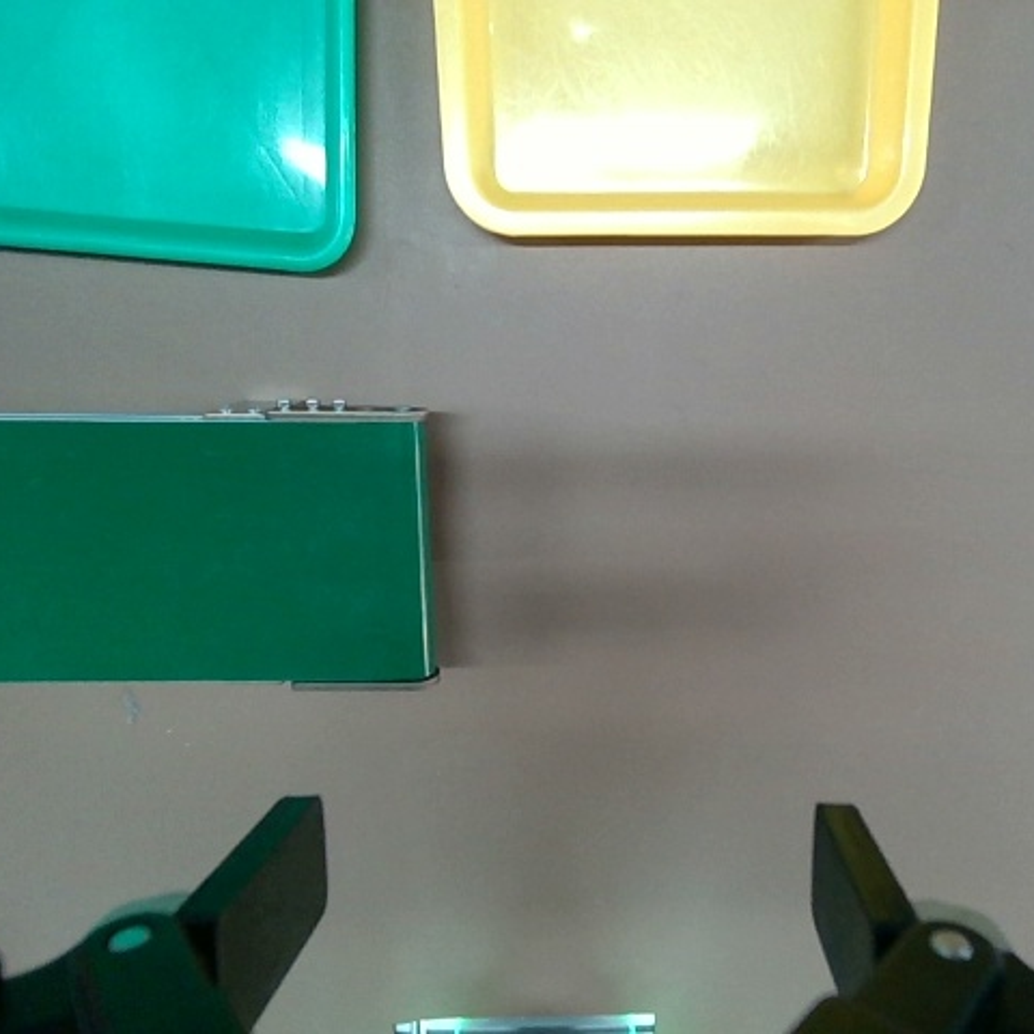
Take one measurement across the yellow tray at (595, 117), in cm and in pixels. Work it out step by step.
True span ≈ 26.5 cm
Edges: (442, 118), (927, 118)
Span in pixels = 927 - 442 = 485 px
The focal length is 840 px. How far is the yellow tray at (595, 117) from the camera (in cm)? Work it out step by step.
Depth = focal length × true span / span in pixels = 840 × 26.5 / 485 = 45.9 cm
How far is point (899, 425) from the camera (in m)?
0.521
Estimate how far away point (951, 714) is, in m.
0.575
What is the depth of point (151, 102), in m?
0.456
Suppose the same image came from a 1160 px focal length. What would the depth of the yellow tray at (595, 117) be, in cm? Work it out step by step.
Depth = focal length × true span / span in pixels = 1160 × 26.5 / 485 = 63.4 cm
